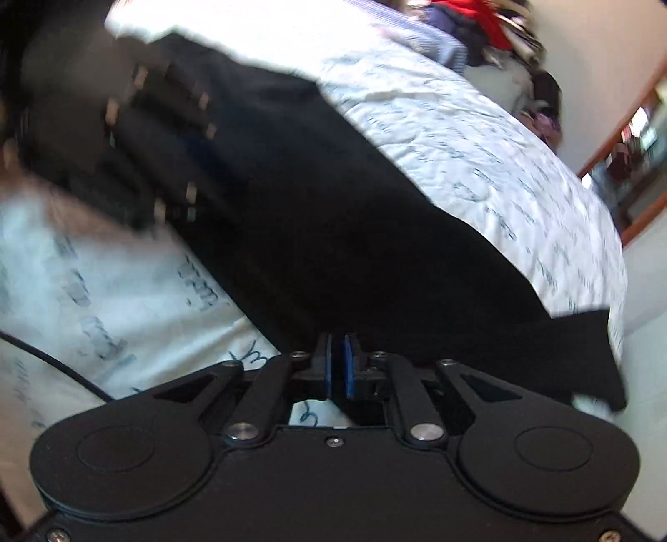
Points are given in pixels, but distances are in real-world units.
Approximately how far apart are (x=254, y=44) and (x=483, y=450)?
63.1cm

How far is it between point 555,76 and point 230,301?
275.5cm

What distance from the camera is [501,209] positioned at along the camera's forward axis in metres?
0.353

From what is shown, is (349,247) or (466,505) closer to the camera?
(466,505)

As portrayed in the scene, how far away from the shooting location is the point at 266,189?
240 mm

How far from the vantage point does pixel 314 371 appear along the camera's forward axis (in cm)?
9.6

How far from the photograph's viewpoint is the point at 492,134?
1.663 ft

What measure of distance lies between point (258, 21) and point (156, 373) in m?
0.772

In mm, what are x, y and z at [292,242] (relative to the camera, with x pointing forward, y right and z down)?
(221, -32, -21)

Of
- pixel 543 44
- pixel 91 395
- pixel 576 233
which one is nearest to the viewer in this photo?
pixel 91 395

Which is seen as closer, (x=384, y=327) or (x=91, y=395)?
(x=91, y=395)

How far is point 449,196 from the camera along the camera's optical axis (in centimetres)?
33.0

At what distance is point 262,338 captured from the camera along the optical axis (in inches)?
7.33

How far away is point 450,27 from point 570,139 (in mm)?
1301

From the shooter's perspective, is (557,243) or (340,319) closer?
(340,319)

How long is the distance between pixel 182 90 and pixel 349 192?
0.509 ft

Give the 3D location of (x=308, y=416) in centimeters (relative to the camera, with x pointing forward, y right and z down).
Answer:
(16.1, -1.5, 8.2)

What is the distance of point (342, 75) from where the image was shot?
17.62 inches

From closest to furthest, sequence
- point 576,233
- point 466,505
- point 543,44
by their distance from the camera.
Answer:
1. point 466,505
2. point 576,233
3. point 543,44

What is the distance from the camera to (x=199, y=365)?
0.164 meters

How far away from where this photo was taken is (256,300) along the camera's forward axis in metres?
0.194

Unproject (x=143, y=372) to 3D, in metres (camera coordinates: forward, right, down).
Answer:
(0.149, -0.112, 0.060)

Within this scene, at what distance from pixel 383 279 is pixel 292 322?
7.4 centimetres
